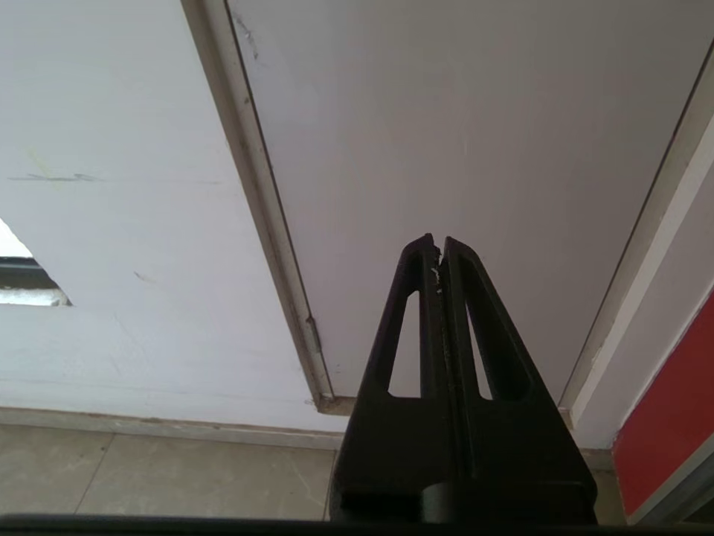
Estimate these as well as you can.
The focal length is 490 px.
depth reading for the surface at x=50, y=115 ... 63 cm.
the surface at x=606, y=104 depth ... 53 cm.
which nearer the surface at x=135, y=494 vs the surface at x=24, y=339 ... The surface at x=24, y=339.
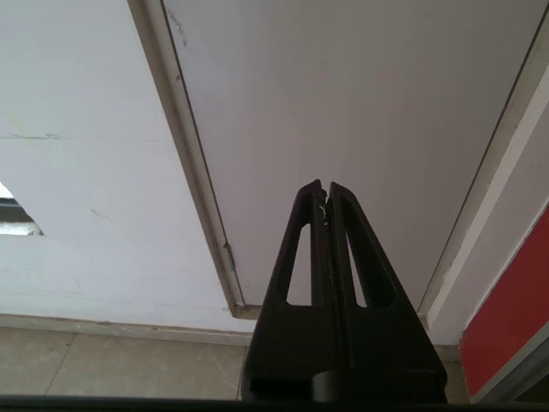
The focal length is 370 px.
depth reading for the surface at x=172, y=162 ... 69 cm.
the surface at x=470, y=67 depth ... 52 cm.
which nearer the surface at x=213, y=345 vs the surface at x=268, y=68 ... The surface at x=268, y=68.
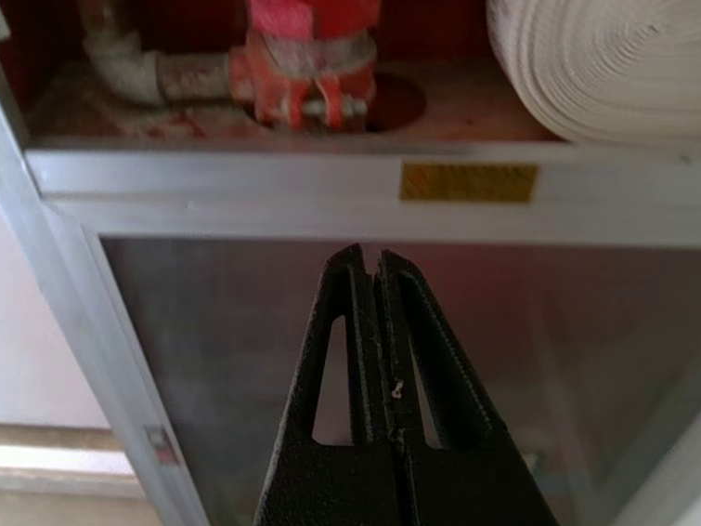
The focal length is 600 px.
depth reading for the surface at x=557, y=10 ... 38 cm.
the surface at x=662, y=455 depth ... 67 cm.
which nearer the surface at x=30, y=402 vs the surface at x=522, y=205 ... The surface at x=522, y=205.
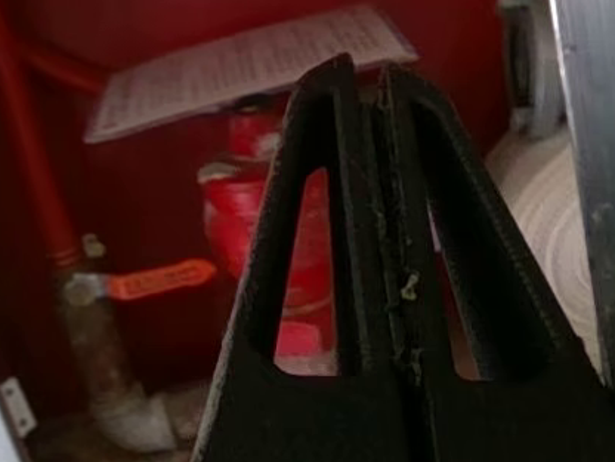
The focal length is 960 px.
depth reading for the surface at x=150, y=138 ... 72 cm.
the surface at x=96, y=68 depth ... 69 cm.
